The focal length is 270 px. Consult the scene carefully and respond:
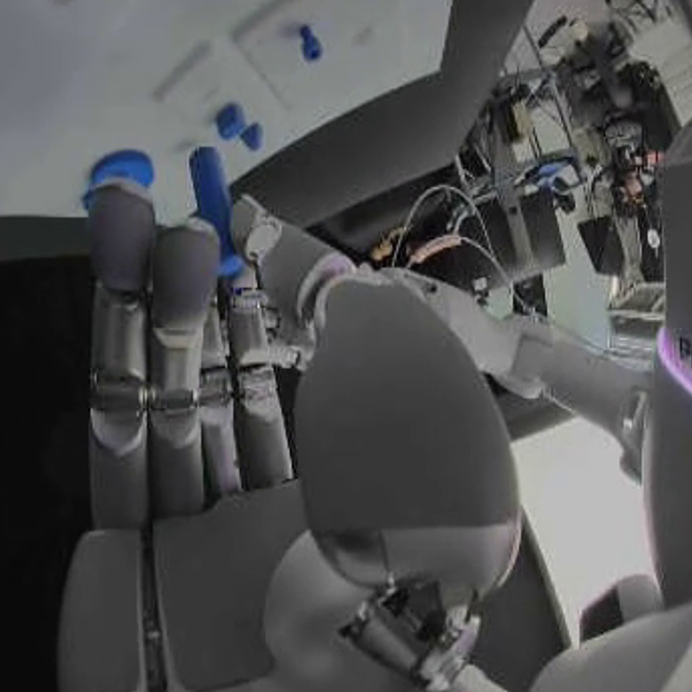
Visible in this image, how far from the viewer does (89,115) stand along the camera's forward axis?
100 mm

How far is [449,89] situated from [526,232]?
100.1 centimetres

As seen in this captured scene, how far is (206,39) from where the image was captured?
0.109 meters

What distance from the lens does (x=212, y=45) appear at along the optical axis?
0.378ft

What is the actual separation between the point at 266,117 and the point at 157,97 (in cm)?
11.0

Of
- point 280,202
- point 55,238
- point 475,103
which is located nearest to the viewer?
point 55,238

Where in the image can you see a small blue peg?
(210,192)

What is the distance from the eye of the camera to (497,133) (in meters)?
1.091

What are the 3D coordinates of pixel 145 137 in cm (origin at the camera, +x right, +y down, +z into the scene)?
(-16.0, -13.9, 15.5)

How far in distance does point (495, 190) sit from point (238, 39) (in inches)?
50.52

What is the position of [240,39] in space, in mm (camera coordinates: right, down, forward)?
(-61, -161, 122)

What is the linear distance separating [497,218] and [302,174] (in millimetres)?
1123

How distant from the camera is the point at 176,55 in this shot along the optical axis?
10.7 cm

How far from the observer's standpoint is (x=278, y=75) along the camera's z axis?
0.556 feet

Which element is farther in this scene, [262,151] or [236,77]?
[262,151]

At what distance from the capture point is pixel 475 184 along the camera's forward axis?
3.449 feet

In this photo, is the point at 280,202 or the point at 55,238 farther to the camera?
the point at 280,202

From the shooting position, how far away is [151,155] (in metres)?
0.178
